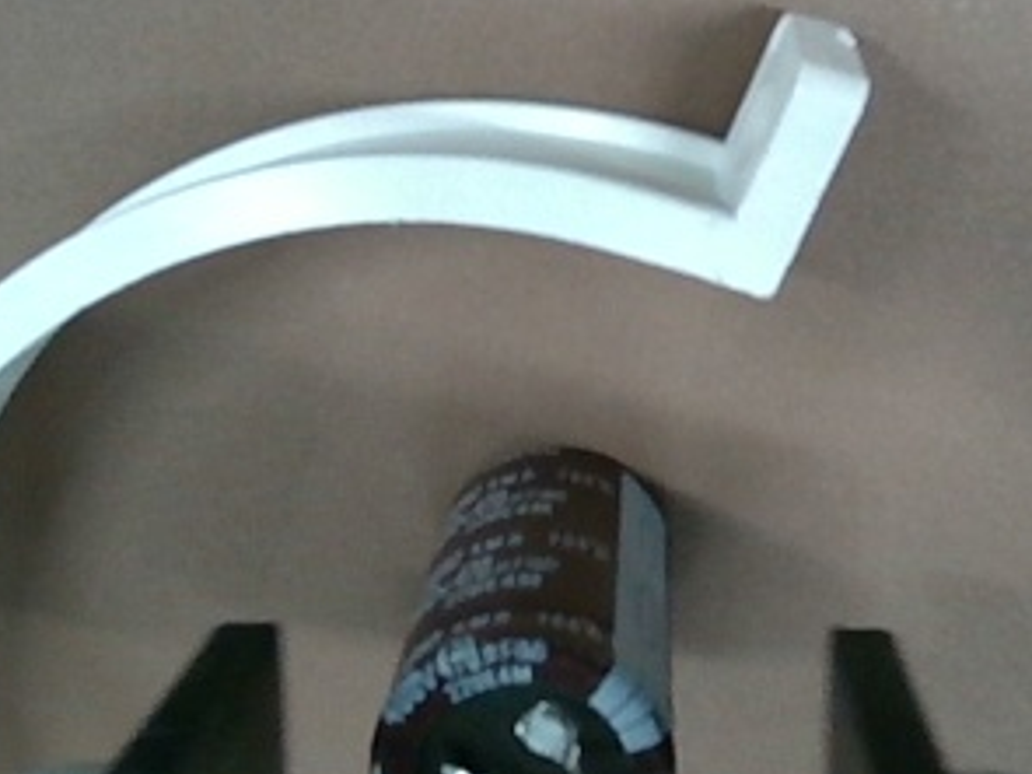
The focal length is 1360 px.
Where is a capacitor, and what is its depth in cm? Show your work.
Pixel: (522, 751)
Edge pixels: (400, 670), (666, 670)
Size in pixels = 666 - 400 = 266 px
Physical size ~ 2.6 cm
Depth = focal length * physical size / size in pixels = 1360 * 2.6 / 266 = 13.3 cm
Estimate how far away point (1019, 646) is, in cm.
17.3
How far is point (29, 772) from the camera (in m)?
0.181
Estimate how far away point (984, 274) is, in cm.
16.0
